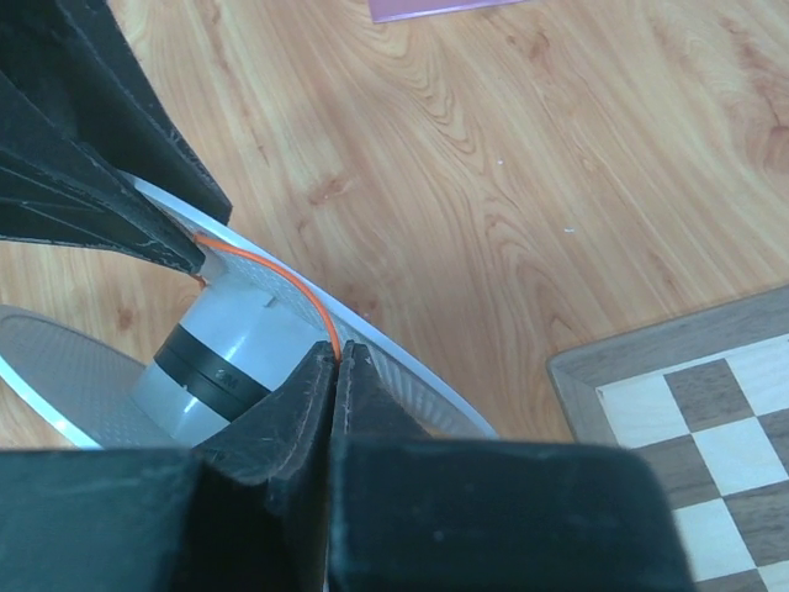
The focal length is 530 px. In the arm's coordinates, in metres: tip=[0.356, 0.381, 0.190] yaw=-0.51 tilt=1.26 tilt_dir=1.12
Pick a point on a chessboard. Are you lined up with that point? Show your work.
Chessboard: pixel (735, 391)
Going straight down, the gripper lands at: (401, 431)
Gap right in the picture ≈ 0.167 m
Gap up in the picture ≈ 0.011 m
Picture right, in the arm's axes = (cos(yaw), sin(yaw)) = (cos(-0.51), sin(-0.51)) = (0.873, -0.488)
Picture up, in the arm's axes = (-sin(yaw), cos(yaw)) = (0.488, 0.873)
Move = gap right × picture right + gap up × picture up = 0.167 × (0.873, -0.488) + 0.011 × (0.488, 0.873) = (0.151, -0.072) m
Goal = tip + move = (0.356, 0.381) + (0.151, -0.072) = (0.507, 0.309) m
Length of the move = √(0.151² + (-0.072)²) = 0.167 m
Lined up (within 0.02 m)? 0.167 ≥ 0.02, so no
